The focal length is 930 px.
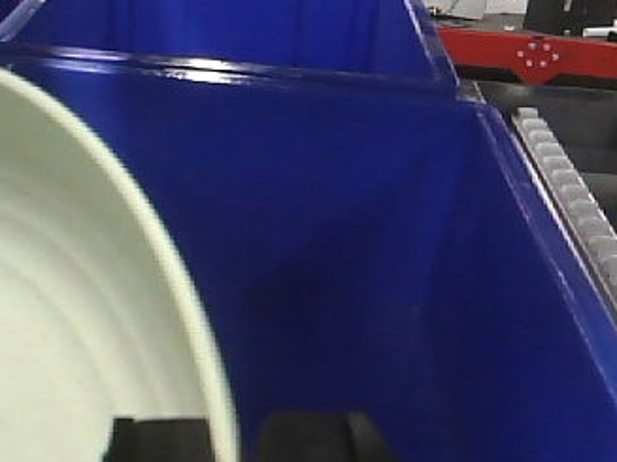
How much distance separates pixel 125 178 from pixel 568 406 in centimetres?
31.8

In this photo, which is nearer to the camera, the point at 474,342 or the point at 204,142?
the point at 474,342

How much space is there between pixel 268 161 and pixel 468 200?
0.145m

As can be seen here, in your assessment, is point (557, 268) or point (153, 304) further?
point (557, 268)

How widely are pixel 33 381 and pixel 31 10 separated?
0.616 metres

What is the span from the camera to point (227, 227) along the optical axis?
2.296 ft

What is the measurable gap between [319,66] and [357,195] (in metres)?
0.439

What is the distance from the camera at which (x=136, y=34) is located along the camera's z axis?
1073mm

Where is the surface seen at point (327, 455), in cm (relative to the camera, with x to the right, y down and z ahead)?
(0.2, 2.6, 10.7)

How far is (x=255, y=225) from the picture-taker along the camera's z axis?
27.53 inches

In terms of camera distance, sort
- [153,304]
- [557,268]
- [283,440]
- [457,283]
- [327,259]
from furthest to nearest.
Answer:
1. [327,259]
2. [457,283]
3. [557,268]
4. [153,304]
5. [283,440]

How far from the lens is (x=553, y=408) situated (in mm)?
439

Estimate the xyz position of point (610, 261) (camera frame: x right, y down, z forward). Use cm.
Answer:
(26.3, 2.6, 84.5)

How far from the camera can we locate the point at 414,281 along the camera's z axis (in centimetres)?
71.9

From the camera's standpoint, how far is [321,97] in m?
0.661

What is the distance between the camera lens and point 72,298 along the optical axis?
17.6 centimetres

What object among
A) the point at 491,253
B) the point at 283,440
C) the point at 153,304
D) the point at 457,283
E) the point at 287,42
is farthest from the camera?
the point at 287,42

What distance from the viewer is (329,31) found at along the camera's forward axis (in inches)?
42.85

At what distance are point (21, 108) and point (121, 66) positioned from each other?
0.492 metres

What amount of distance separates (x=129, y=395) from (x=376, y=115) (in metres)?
0.518

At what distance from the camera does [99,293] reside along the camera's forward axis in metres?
0.172

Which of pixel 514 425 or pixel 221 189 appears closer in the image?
pixel 514 425

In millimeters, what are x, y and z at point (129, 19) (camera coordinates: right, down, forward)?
(-206, -243, 1061)
